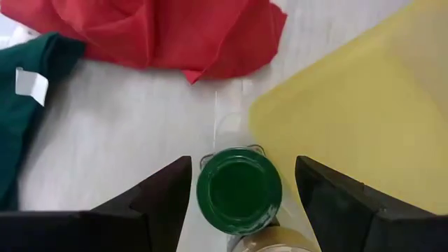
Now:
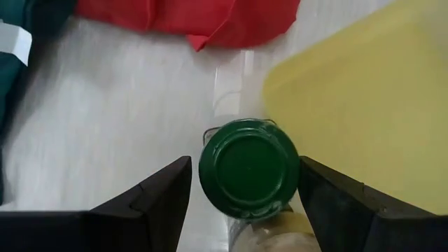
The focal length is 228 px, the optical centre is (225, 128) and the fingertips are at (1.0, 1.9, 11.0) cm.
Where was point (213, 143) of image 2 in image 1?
[207, 170]
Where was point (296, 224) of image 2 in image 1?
[284, 236]
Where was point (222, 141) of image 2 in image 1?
[215, 168]
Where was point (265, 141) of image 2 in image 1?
[253, 166]
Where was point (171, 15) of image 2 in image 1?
[168, 54]
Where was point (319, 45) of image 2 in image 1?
[301, 72]
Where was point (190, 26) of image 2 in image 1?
[185, 63]
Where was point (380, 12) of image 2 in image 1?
[355, 40]
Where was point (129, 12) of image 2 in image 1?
[131, 54]
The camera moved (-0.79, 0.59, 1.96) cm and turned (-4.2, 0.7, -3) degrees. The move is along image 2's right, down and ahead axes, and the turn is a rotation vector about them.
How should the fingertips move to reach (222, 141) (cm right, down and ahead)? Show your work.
Same point in image 1: (215, 168)
Lens distortion: small, but the point shifts too little to triangulate reliably
Estimated depth ≈ 9.4 cm
Right of the camera = (x - centre x) · depth / focal length = (222 - 225) · 9.4 / 228 = -0.1 cm
Down from the camera = (y - centre y) · depth / focal length = (141 - 128) · 9.4 / 228 = 0.5 cm
From the fingertips = (right, down, depth) - fingertips = (-0.1, 0.5, 9.4) - (1.0, 1.9, 11.0) = (-1.1, -1.4, -1.6) cm
Would closing now pinch that exact spot? maybe
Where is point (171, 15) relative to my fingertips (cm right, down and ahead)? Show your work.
Same point in image 1: (168, 54)
Lens distortion: small
With the camera's turn undone = (168, 54) rotated by (4.2, -0.7, 3) degrees = (168, 32)
Disparity in y = 32 - 15 = 17 px
Pixels from centre = 32 - 128 = -96 px
Depth = (focal length · move down - pixels from centre · move ahead) / disparity = (228 · 0.59 - (-96) · 1.96) / 17 = (134.52 - (-188.16)) / 17 = 322.68 / 17 = 19.0 cm
Right of the camera = (x - centre x) · depth / focal length = (171 - 225) · 19.0 / 228 = -4.5 cm
Down from the camera = (y - centre y) · depth / focal length = (15 - 128) · 19.0 / 228 = -9.4 cm
From the fingertips = (right, down, depth) - fingertips = (-4.5, -9.4, 19.0) - (1.0, 1.9, 11.0) = (-5.5, -11.3, 8.0) cm
Would closing now pinch that exact spot? no
